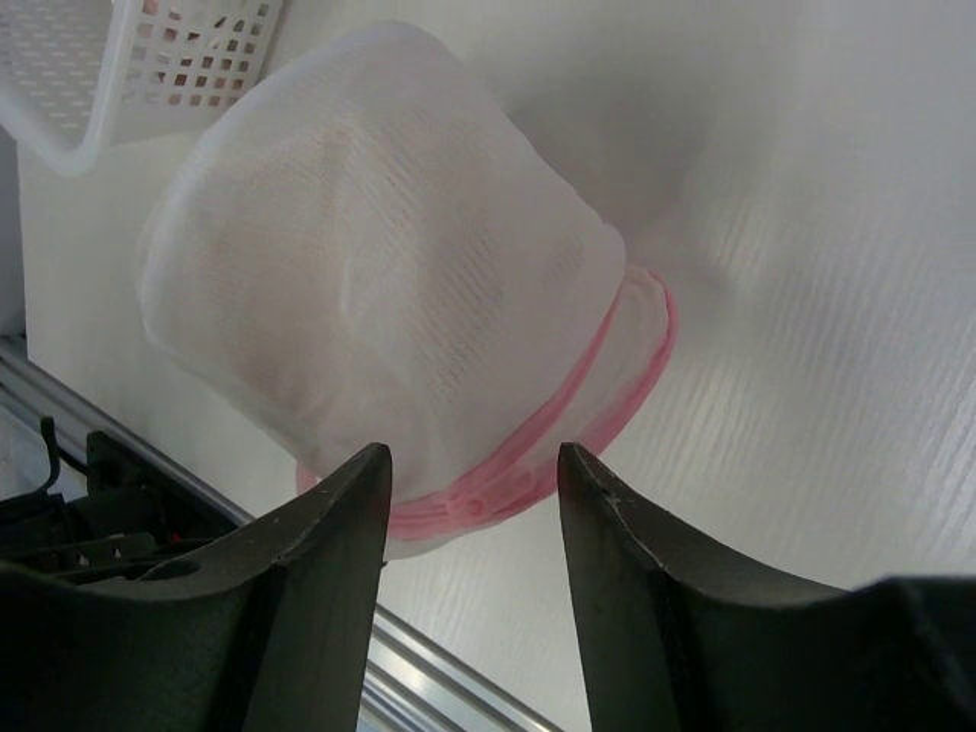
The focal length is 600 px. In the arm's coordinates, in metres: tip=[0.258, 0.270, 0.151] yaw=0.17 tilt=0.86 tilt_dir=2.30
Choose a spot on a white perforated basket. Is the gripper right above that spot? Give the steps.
White perforated basket: at (138, 90)
Spot straight below the gripper: (511, 433)
Gap right in the image ≈ -0.215 m
Gap up in the image ≈ 0.125 m
Image right, in the arm's axes = (cos(yaw), sin(yaw)) = (cos(0.17), sin(0.17)) = (0.986, 0.169)
Image up, in the arm's axes = (-sin(yaw), cos(yaw)) = (-0.169, 0.986)
Move = gap right · image right + gap up · image up = -0.215 · (0.986, 0.169) + 0.125 · (-0.169, 0.986) = (-0.233, 0.087) m
New position = tip + move = (0.258, 0.270) + (-0.233, 0.087) = (0.025, 0.357) m
Length of the move = √((-0.233)² + 0.087²) = 0.249 m
Lined up (within 0.02 m)? 0.249 ≥ 0.02, so no
